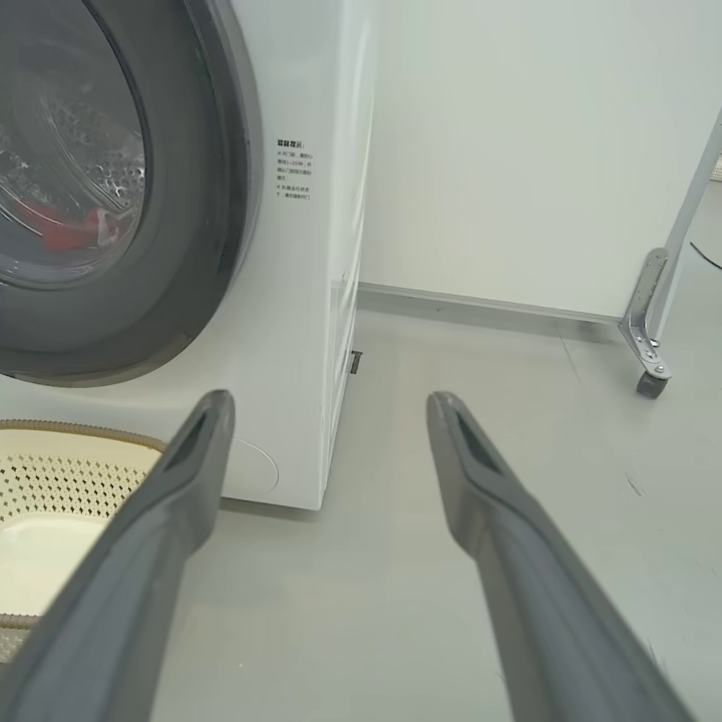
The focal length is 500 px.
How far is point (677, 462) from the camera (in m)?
0.763
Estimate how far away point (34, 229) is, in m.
0.541
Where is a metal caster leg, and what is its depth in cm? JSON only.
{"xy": [643, 344], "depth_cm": 94.2}
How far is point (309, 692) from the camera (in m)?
0.468
